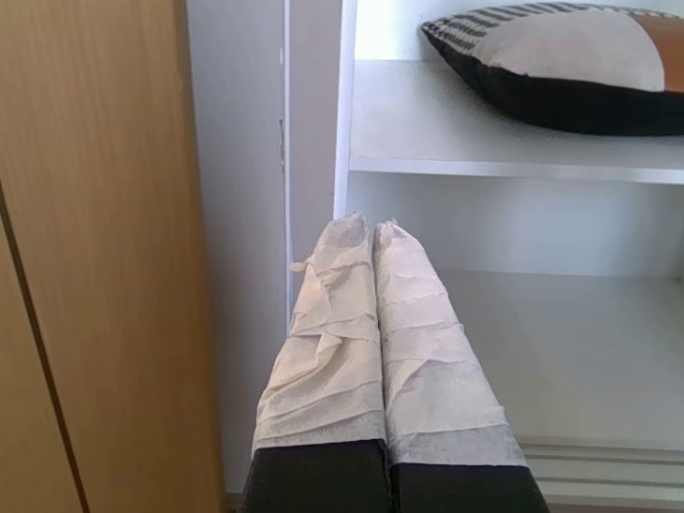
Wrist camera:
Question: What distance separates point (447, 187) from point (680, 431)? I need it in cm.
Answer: 56.3 cm

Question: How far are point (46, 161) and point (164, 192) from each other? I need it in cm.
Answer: 11.4 cm

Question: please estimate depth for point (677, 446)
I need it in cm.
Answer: 93.7 cm

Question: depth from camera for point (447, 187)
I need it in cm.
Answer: 118.5 cm

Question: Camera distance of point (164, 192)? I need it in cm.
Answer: 56.3 cm

